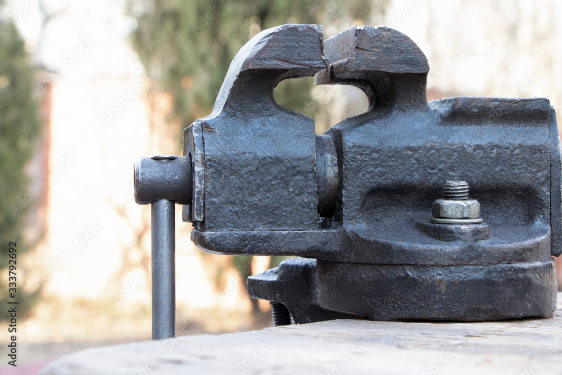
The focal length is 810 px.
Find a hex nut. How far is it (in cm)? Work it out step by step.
Position in the image: (456, 209)
Edges: (432, 208), (479, 209)
Span in the image = √((479 − 432)² + (209 − 208)²) = 47 px
Actual span ≈ 2.5 cm
Depth = focal length × actual span ÷ span in the image = 810 × 2.5 ÷ 47 = 43.1 cm
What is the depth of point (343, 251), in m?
0.43
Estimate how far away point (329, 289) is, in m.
0.44
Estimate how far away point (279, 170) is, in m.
0.42
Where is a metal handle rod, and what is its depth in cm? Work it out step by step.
Position in the image: (163, 269)
Edges: (163, 199), (164, 337)
Span in the image = √((164 − 163)² + (337 − 199)²) = 138 px
Actual span ≈ 6.9 cm
Depth = focal length × actual span ÷ span in the image = 810 × 6.9 ÷ 138 = 40.5 cm
